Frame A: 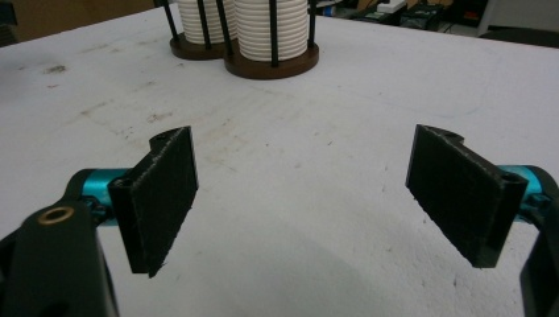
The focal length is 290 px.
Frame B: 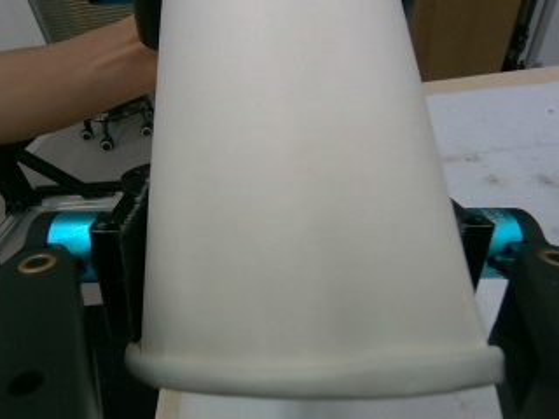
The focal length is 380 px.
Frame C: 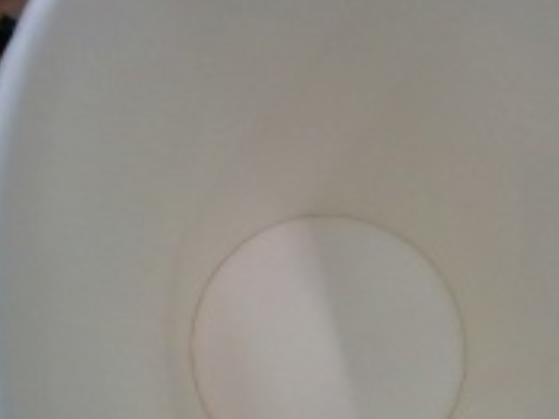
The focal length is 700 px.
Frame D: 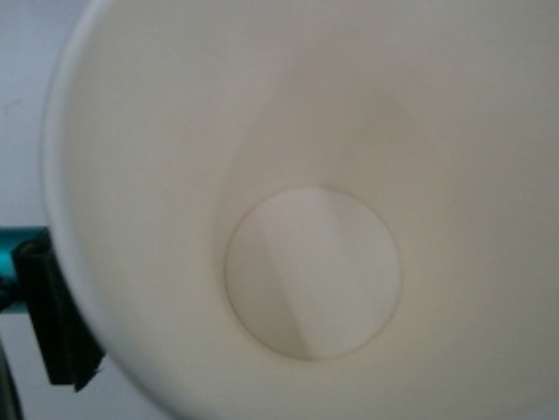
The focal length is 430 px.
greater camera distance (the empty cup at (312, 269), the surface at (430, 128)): The empty cup at (312, 269)
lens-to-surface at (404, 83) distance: 95 millimetres
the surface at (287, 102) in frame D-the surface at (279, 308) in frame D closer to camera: The surface at (287, 102) in frame D
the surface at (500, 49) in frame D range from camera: 81 millimetres
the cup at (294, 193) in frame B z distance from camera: 73 millimetres
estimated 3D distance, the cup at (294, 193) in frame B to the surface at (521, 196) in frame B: 301 millimetres
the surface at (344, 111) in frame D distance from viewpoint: 104 millimetres
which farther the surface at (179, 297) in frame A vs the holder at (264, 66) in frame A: The holder at (264, 66) in frame A
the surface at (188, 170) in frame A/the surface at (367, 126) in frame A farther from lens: The surface at (367, 126) in frame A
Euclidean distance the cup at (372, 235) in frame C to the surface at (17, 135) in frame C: 78 millimetres
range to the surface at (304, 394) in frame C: 124 millimetres
